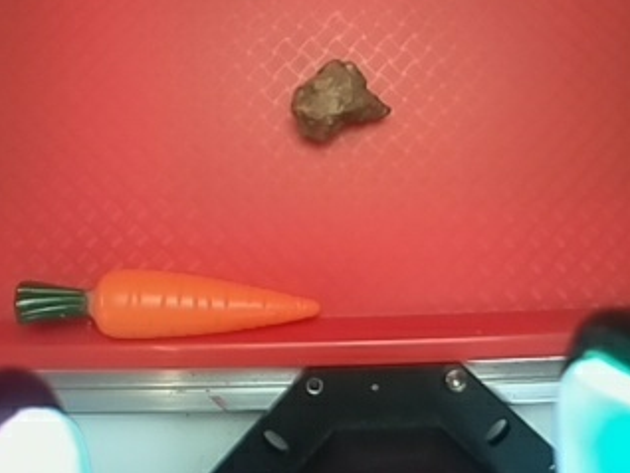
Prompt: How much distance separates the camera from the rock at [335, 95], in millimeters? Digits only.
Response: 291

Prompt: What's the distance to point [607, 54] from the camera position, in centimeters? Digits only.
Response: 30.3

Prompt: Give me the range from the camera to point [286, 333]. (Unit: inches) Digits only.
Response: 11.4

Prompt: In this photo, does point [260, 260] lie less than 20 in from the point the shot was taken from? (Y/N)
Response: Y

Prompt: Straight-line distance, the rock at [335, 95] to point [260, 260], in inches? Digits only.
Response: 3.3

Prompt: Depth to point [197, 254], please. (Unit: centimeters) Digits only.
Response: 30.4

